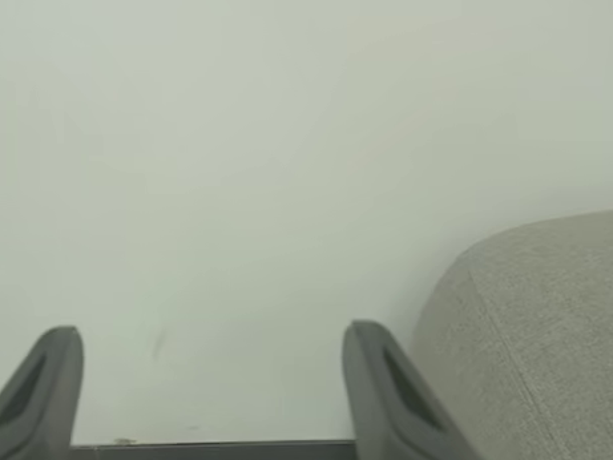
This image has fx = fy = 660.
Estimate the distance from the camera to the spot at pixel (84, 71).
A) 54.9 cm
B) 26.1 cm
A) 54.9 cm
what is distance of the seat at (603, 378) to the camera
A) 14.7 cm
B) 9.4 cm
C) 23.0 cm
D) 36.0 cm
D) 36.0 cm
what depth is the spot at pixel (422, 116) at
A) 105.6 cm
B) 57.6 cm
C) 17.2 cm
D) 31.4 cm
B) 57.6 cm
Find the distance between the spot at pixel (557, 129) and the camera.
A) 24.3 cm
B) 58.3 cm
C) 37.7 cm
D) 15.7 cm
B) 58.3 cm
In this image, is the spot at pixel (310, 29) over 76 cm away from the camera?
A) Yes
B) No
B) No
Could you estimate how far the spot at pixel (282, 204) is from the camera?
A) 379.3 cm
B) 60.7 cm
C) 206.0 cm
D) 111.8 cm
B) 60.7 cm
